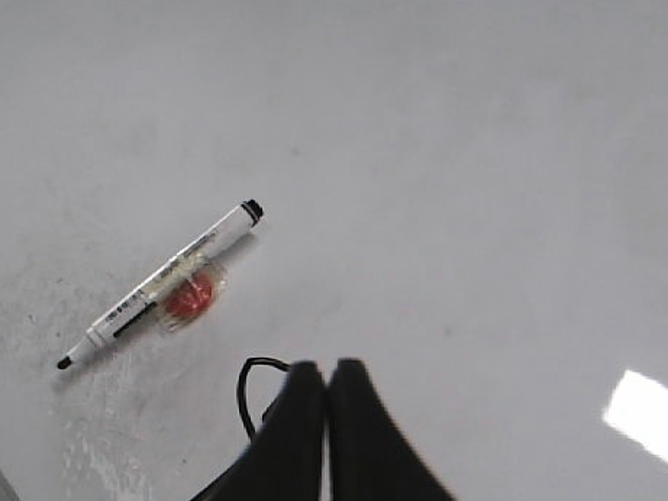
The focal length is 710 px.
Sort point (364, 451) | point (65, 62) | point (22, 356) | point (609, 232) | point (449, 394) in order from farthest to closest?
point (65, 62), point (22, 356), point (609, 232), point (449, 394), point (364, 451)

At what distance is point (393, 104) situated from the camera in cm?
47.3

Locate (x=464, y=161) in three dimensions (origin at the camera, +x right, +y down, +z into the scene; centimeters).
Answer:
(8.0, -5.5, 43.2)

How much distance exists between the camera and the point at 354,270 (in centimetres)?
40.3

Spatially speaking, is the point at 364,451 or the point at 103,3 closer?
the point at 364,451

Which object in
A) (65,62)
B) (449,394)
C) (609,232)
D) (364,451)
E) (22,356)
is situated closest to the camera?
(364,451)

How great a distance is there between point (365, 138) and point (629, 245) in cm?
17.4

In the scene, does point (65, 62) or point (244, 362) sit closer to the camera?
point (244, 362)

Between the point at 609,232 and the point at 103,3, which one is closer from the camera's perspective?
the point at 609,232

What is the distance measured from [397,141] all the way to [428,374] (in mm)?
163

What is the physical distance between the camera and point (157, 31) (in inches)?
22.53

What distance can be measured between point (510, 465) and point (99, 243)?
28.2cm

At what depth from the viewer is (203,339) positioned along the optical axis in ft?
1.303

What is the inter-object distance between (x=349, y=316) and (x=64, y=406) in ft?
0.530

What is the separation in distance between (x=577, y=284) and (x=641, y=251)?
1.52 inches

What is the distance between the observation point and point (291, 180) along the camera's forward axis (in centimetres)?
45.2

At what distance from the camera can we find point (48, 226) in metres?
0.471

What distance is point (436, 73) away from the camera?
0.482 meters

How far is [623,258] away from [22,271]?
0.357m

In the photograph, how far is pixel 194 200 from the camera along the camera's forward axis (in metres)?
0.459

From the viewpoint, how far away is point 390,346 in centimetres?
37.1

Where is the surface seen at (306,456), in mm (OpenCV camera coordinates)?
(-3, 25, 86)

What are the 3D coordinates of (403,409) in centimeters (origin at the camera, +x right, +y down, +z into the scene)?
(3.4, 7.7, 34.9)
